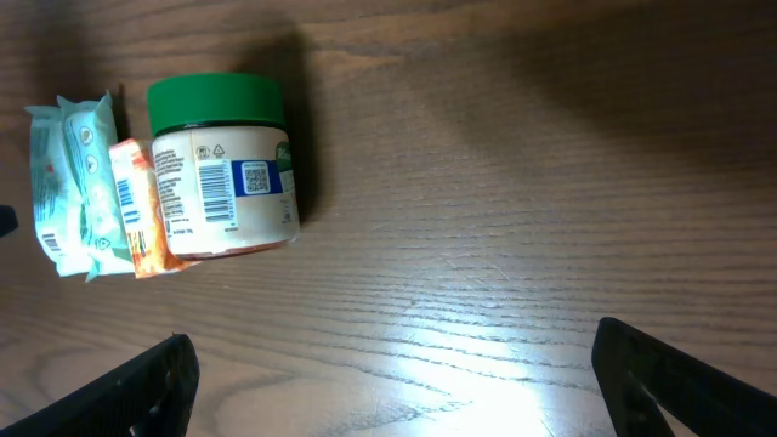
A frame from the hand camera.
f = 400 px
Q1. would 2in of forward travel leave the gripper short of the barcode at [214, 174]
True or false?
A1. true

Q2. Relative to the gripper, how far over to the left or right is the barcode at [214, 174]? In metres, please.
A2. 0.077m left

